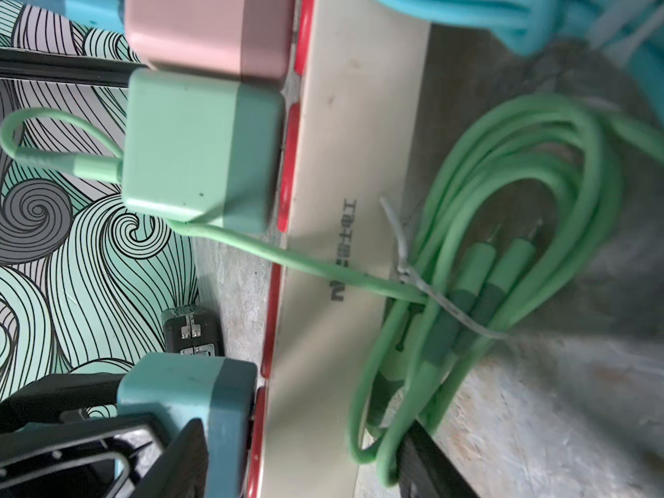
If the image is split into two equal columns numbered 0 and 1 from the left, which holds the teal charger at pixel (193, 169), column 1 or column 0? Column 0.
If someone viewed this photo upside down, would the teal charger at pixel (193, 169) look lower than the pink charger at pixel (209, 7) to them? No.
To centre the teal charger at pixel (193, 169), which direction would be productive to pan, right or left? Left.
